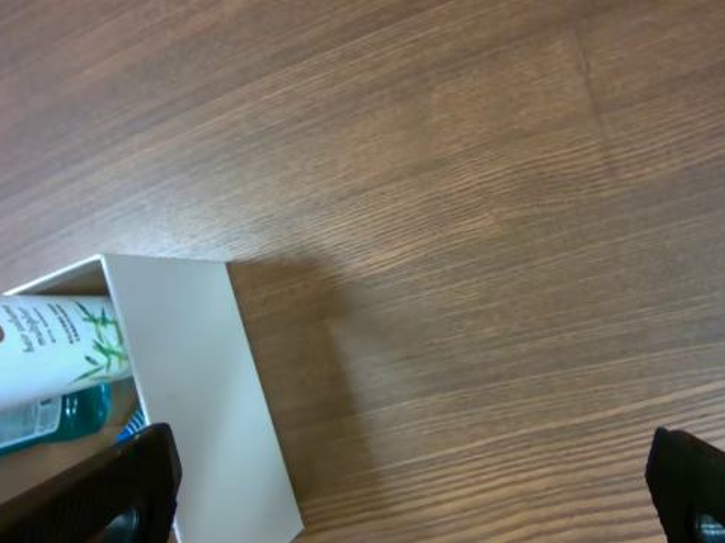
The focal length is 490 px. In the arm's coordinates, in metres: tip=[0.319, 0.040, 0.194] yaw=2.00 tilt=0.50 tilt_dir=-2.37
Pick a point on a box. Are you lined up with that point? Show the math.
Box: at (195, 376)
Spot straight below the gripper: (489, 341)
Gap right in the image: about -0.156 m
Gap up in the image: about -0.017 m
Image right, in the arm's axes = (cos(yaw), sin(yaw)) = (cos(2.00), sin(2.00)) = (-0.416, 0.909)
Image up, in the arm's axes = (-sin(yaw), cos(yaw)) = (-0.909, -0.416)
Move = gap right * image right + gap up * image up = -0.156 * (-0.416, 0.909) + (-0.017) * (-0.909, -0.416) = (0.080, -0.135) m
Target = tip + move = (0.319, 0.040) + (0.080, -0.135) = (0.399, -0.095) m
Length of the move = sqrt(0.080^2 + (-0.135)^2) = 0.157 m
Lined up (within 0.02 m)? 0.157 >= 0.02, so no
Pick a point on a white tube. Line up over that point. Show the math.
White tube: at (23, 340)
Spot straight below the gripper: (489, 341)
Gap right in the image: about -0.206 m
Gap up in the image: about 0.007 m
Image right, in the arm's axes = (cos(yaw), sin(yaw)) = (cos(2.00), sin(2.00)) = (-0.416, 0.909)
Image up, in the arm's axes = (-sin(yaw), cos(yaw)) = (-0.909, -0.416)
Move = gap right * image right + gap up * image up = -0.206 * (-0.416, 0.909) + 0.007 * (-0.909, -0.416) = (0.079, -0.190) m
Target = tip + move = (0.319, 0.040) + (0.079, -0.190) = (0.398, -0.150) m
Length of the move = sqrt(0.079^2 + (-0.190)^2) = 0.206 m
Lined up before moving (within 0.02 m)? 0.206 >= 0.02, so no
